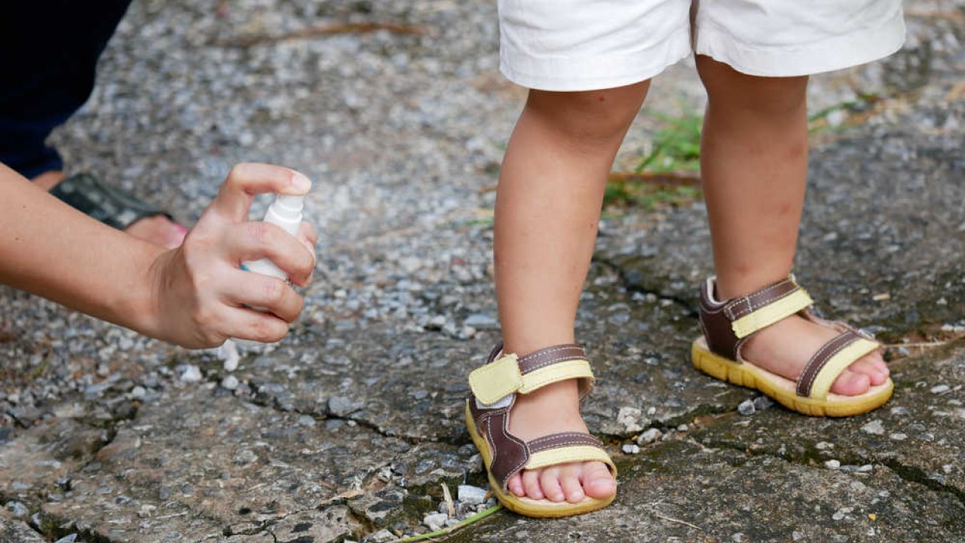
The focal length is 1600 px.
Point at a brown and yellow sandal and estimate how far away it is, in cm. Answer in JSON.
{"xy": [814, 373], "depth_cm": 109.4}
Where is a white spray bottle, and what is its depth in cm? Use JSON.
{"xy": [290, 225], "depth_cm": 87.7}
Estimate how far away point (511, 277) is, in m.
1.03
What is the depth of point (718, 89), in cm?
108.5
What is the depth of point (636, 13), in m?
0.97
